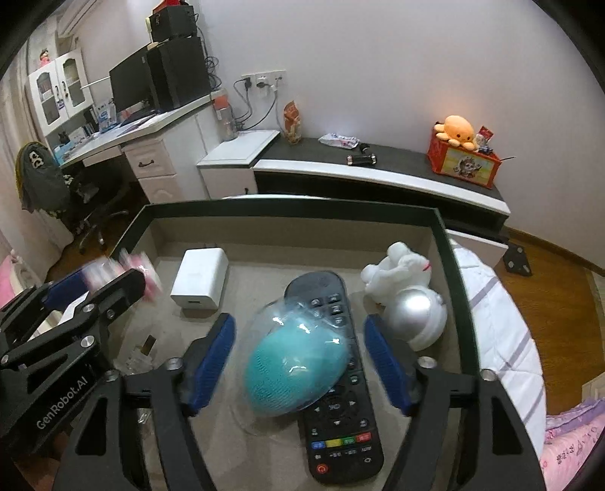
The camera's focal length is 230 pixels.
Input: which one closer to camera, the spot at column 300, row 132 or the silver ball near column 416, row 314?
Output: Pretty sure it's the silver ball near column 416, row 314.
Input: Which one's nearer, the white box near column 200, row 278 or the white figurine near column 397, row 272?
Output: It's the white figurine.
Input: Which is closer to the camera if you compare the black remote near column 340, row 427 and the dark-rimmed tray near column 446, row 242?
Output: I'd say the black remote.
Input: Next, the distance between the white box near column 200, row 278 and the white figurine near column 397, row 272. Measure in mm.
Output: Roughly 148 millimeters in a straight line.
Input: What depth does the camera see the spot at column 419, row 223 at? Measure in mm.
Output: I'd estimate 175 millimeters.
